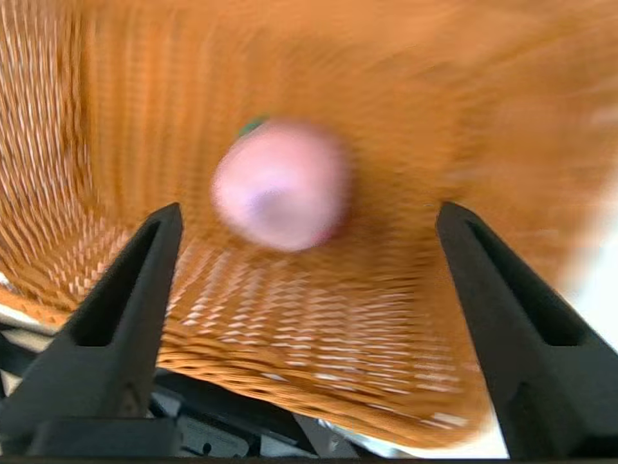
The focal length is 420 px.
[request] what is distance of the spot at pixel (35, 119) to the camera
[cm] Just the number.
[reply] 24.9
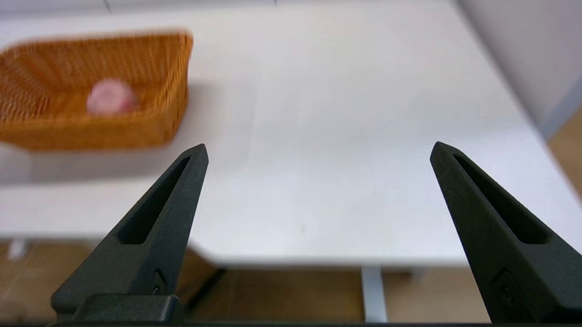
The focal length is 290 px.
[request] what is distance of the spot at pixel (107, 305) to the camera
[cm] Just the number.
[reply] 6.0
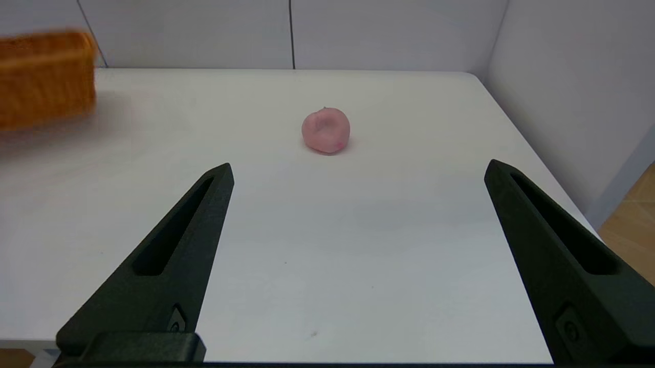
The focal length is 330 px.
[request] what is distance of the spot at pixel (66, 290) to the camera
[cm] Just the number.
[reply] 29.3
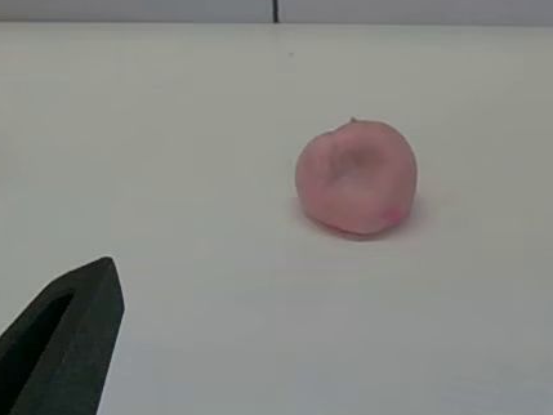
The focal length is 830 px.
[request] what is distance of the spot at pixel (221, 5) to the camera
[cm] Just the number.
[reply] 72.0
